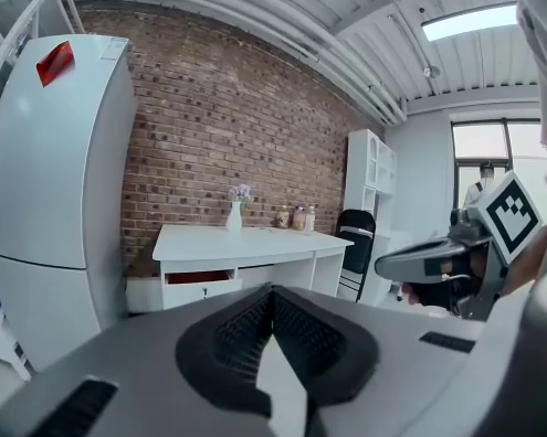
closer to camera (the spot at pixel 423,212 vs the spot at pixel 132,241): The spot at pixel 132,241
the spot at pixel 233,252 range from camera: 69.8 centimeters
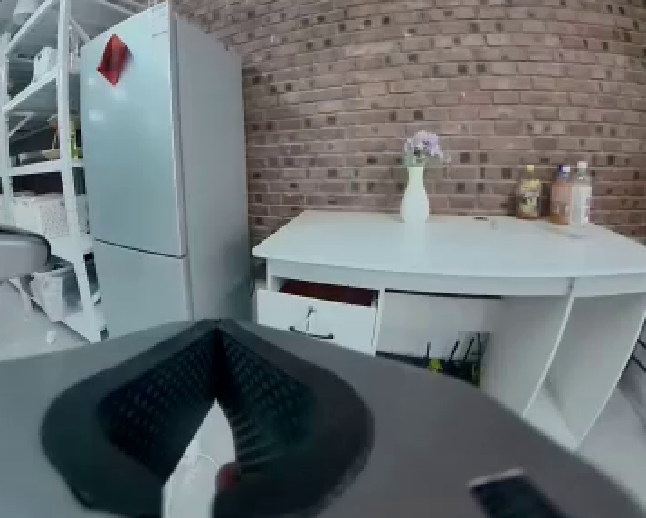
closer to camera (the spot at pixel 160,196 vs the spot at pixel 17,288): The spot at pixel 160,196
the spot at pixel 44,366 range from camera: 4.6 centimeters
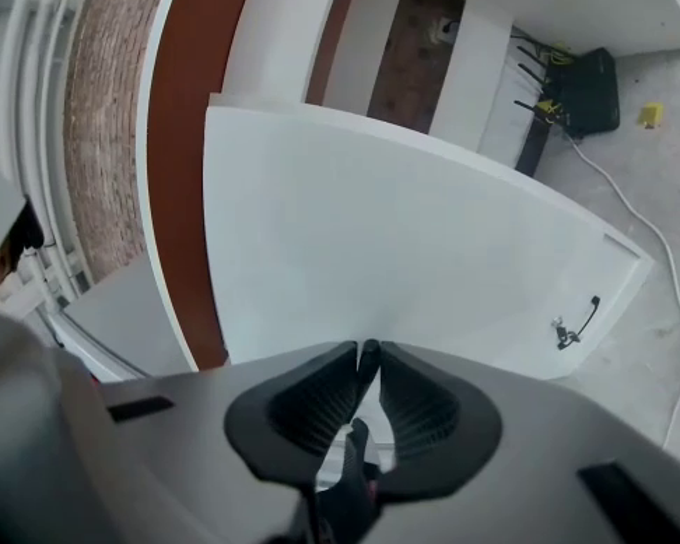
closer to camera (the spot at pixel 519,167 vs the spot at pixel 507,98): The spot at pixel 507,98
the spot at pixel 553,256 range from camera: 16.4 centimeters
